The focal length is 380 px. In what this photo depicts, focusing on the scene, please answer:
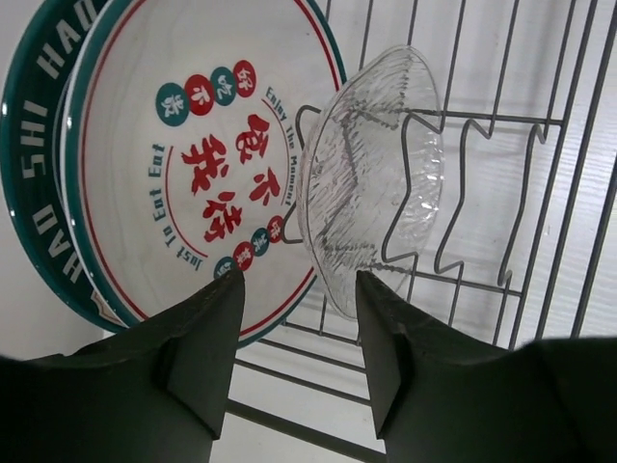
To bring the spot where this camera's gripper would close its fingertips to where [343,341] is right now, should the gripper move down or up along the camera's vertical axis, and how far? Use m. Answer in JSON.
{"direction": "down", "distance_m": 0.069}

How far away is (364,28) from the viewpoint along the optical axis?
275mm

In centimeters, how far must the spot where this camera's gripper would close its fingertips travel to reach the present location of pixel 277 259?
10.1

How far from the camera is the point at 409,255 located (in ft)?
0.92

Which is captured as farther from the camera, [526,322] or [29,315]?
[29,315]

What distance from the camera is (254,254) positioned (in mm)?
234

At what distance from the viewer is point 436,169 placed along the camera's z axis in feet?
0.89

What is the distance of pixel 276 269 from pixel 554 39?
0.23m

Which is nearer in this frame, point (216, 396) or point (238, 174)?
point (216, 396)

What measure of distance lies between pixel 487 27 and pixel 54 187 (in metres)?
0.27

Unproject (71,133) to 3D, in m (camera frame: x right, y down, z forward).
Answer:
(-0.076, -0.033, 0.118)

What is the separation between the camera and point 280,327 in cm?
32.3

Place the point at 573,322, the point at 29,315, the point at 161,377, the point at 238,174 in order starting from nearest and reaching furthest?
the point at 161,377 → the point at 238,174 → the point at 573,322 → the point at 29,315

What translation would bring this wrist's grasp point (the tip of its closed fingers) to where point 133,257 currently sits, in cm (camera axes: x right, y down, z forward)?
(-6.8, -0.8, 0.7)

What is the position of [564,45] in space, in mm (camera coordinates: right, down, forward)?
(161, -121, 237)

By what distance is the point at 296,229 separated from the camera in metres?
0.27

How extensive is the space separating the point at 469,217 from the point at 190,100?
19.8 cm

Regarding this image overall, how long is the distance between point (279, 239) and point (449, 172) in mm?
130

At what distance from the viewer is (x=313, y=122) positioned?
250 mm

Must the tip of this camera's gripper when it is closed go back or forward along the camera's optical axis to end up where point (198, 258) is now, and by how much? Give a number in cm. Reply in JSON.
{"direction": "forward", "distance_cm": 4.7}

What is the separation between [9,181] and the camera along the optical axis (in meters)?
0.13

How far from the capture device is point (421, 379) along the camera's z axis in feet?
0.20

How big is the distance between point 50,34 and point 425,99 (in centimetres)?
21.9

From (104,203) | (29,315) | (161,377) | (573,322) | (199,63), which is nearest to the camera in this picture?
(161,377)

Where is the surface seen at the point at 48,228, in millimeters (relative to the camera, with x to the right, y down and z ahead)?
(-104, -3, 148)

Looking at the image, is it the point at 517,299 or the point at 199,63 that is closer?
the point at 199,63

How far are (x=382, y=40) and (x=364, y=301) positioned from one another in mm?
222
